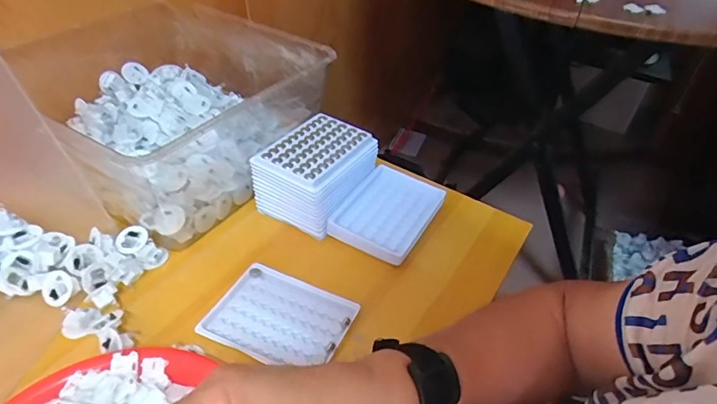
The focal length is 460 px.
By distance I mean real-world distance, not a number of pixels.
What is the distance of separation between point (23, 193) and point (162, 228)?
0.506 feet

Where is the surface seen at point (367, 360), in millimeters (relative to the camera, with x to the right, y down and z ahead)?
(6, 100, 290)

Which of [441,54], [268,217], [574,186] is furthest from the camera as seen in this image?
[574,186]

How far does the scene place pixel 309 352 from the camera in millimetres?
428

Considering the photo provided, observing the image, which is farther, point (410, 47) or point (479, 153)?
point (479, 153)

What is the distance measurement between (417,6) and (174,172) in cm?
75.1

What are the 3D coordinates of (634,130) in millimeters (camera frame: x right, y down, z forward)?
(859, -222, 1385)

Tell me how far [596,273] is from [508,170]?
1.553ft

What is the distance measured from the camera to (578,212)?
1.335 metres

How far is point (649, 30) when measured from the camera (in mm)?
499

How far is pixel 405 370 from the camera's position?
0.279 m

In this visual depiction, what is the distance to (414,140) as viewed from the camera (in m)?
1.469

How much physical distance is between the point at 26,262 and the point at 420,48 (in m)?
1.017

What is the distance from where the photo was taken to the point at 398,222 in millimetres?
539

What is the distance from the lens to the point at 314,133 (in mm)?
567

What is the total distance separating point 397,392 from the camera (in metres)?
0.268

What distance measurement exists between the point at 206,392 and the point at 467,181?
1126 mm

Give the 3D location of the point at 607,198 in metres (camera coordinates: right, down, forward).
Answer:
(0.810, -0.012, 1.449)

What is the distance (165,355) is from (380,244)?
0.760ft

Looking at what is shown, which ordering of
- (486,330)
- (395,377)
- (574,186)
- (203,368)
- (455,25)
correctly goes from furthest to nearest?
1. (574,186)
2. (455,25)
3. (203,368)
4. (486,330)
5. (395,377)

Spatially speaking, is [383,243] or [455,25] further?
[455,25]

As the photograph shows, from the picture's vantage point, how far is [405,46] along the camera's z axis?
1.244 meters

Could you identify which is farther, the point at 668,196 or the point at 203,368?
the point at 668,196
